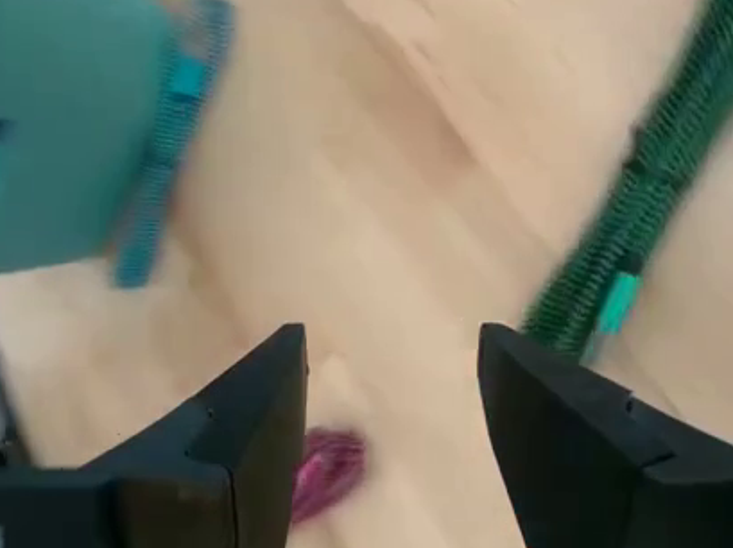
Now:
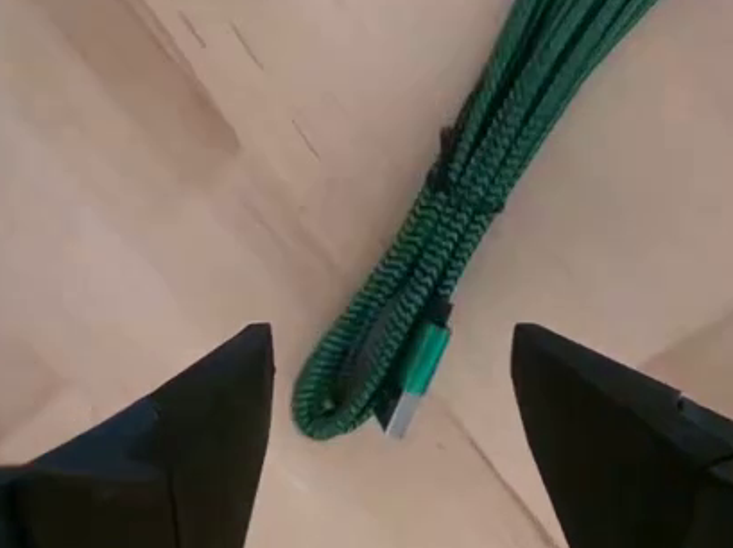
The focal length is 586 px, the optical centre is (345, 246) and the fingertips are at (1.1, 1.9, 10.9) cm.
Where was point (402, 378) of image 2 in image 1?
[597, 322]
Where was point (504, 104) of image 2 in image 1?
[684, 96]
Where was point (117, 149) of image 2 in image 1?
[388, 172]
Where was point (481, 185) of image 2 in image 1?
[666, 161]
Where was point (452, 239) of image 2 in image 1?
[643, 208]
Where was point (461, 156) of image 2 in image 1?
[649, 143]
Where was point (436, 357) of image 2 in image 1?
[629, 302]
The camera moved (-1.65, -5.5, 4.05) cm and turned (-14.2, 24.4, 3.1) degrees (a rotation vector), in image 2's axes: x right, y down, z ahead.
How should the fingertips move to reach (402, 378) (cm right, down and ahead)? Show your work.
In image 1: (597, 322)
Lens distortion: small
Without the rotation = (597, 322) rotated by (14.2, -24.4, -3.1) degrees = (332, 168)
Disparity in y = 168 - 378 = -210 px
Pixels from centre = 168 - 246 = -78 px
Depth = (focal length * move down - pixels from centre * move ahead) / disparity = (586 * (-5.5) - (-78) * 4.05) / (-210) = (-3223 - (-315.9)) / (-210) = -2907.1 / (-210) = 13.8 cm
Right of the camera = (x - centre x) * depth / focal length = (402 - 345) * 13.8 / 586 = 1.3 cm
Down from the camera = (y - centre y) * depth / focal length = (378 - 246) * 13.8 / 586 = 3.1 cm
Offset = (right, down, depth) - fingertips = (1.3, 3.1, 13.8) - (1.1, 1.9, 10.9) = (0.2, 1.2, 2.9) cm
Is that point where the fingertips would close? no
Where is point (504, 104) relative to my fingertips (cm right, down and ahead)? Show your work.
In image 1: (684, 96)
Lens distortion: small
Without the rotation = (684, 96) rotated by (14.2, -24.4, -3.1) degrees = (407, -52)
Disparity in y = -52 - 104 = -156 px
Pixels from centre = -52 - 246 = -298 px
Depth = (focal length * move down - pixels from centre * move ahead) / disparity = (586 * (-5.5) - (-298) * 4.05) / (-156) = (-3223 - (-1206.9)) / (-156) = -2016.1 / (-156) = 12.9 cm
Right of the camera = (x - centre x) * depth / focal length = (504 - 345) * 12.9 / 586 = 3.5 cm
Down from the camera = (y - centre y) * depth / focal length = (104 - 246) * 12.9 / 586 = -3.1 cm
Offset = (right, down, depth) - fingertips = (3.5, -3.1, 12.9) - (1.1, 1.9, 10.9) = (2.4, -5.0, 2.0) cm
Is that point where the fingertips would close? no
